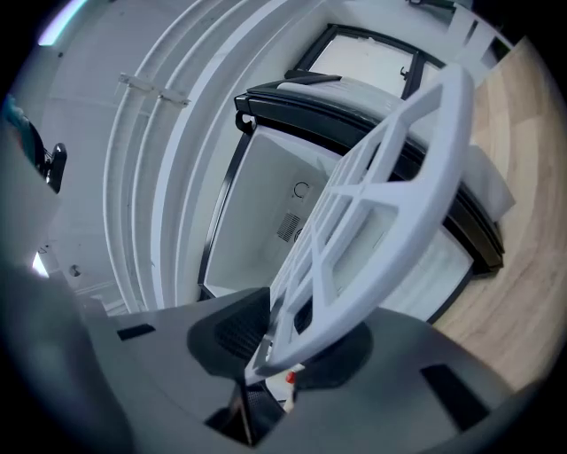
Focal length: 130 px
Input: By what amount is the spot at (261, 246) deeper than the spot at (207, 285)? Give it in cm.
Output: 15.9 cm.
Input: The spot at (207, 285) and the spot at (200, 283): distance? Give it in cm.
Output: 2.4 cm.
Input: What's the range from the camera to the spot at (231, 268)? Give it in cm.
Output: 34.8 cm.
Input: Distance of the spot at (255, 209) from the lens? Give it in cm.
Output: 31.1 cm.
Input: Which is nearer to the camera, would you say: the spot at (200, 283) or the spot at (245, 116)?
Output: The spot at (245, 116).
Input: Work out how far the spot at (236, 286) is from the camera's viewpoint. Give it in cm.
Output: 32.9 cm.
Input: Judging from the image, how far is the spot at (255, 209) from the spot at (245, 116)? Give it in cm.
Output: 19.4 cm.
